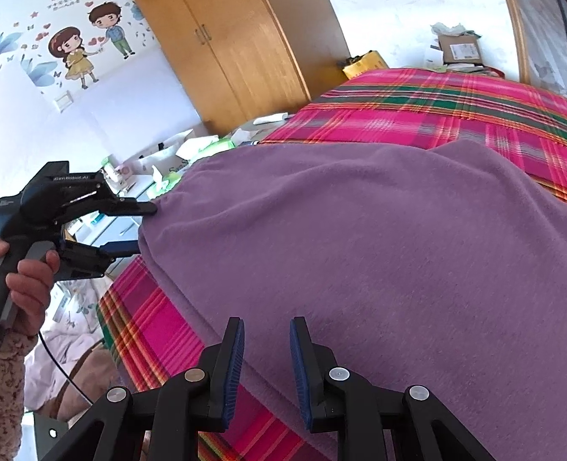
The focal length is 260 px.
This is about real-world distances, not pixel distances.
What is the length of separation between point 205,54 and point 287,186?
131.4cm

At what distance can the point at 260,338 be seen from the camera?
13.6cm

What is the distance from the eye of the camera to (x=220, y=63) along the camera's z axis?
3.606ft

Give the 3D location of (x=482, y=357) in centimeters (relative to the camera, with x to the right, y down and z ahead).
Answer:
(9.5, 5.5, 8.4)

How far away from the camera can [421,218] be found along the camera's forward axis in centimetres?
14.8

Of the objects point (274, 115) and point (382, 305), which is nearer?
point (382, 305)

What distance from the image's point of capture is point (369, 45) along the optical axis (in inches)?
44.19

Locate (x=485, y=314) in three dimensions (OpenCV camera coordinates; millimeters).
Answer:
(102, 38, 96)

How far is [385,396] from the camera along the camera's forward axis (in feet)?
0.215

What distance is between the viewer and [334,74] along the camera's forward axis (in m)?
1.141

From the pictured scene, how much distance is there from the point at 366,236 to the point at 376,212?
2.0cm

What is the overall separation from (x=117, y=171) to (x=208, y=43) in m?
0.780

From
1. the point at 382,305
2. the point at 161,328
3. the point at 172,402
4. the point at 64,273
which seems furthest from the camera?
the point at 64,273

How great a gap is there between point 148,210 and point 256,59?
1.059 m

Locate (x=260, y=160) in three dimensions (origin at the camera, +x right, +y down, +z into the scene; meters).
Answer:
(-0.023, -0.073, 0.263)

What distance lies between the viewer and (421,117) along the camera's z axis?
0.283 metres

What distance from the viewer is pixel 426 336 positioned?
103 mm

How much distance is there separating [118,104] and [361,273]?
1.578 m

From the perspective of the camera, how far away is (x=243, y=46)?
37.58 inches

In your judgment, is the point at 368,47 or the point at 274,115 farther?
the point at 368,47

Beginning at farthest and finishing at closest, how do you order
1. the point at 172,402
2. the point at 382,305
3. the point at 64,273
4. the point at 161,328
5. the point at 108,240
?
1. the point at 108,240
2. the point at 64,273
3. the point at 161,328
4. the point at 382,305
5. the point at 172,402

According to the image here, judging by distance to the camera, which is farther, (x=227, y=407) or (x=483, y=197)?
(x=483, y=197)

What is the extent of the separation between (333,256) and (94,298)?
37.75 inches
